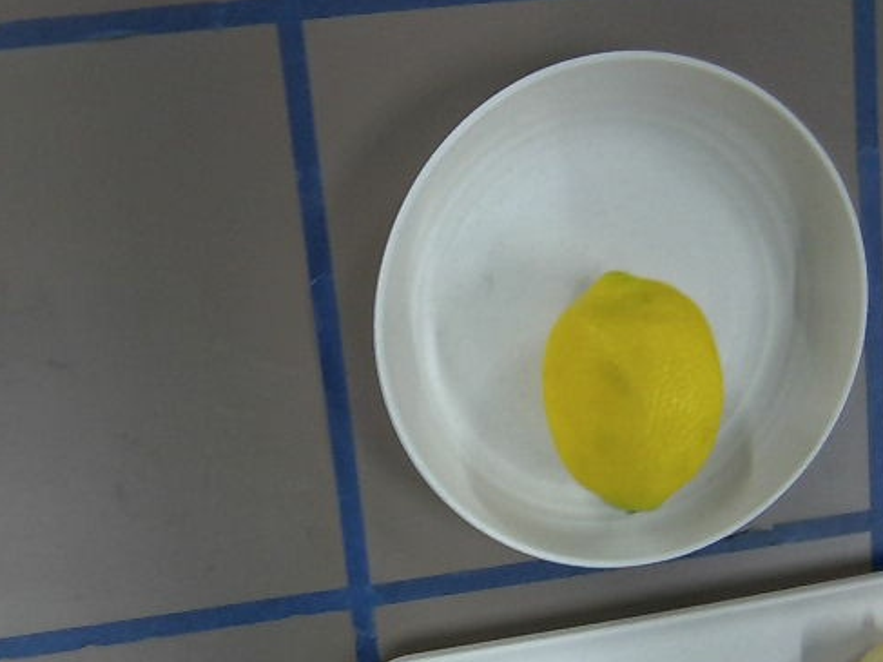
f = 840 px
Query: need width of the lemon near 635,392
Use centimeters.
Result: 7.4 centimeters
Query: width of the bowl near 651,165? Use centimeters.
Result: 19.5 centimeters
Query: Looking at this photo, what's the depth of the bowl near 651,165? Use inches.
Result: 13.4 inches
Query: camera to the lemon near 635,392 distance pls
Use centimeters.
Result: 29.1 centimeters
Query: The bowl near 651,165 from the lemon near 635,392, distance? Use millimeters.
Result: 107 millimeters
